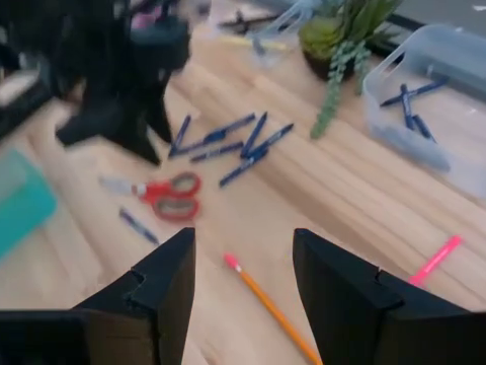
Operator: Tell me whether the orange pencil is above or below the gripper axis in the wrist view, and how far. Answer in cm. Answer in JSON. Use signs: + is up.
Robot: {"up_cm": -17.7}
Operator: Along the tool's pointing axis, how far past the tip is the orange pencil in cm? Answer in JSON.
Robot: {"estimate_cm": 26.1}
